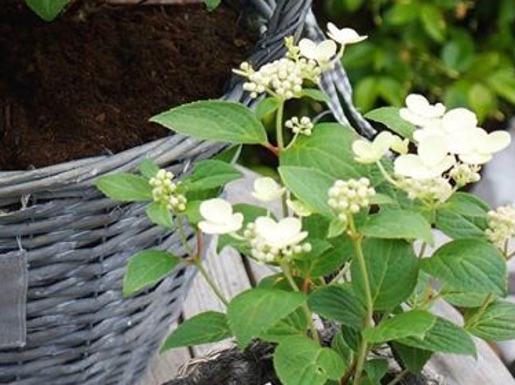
> Actual length of the green leaf @ [215, 123], please. Reply in plain English.
I'd guess 2.4 inches.
> What depth would a depth sensor at the camera report for the green leaf @ [215, 123]? Reply in plain English.
47.0 inches.
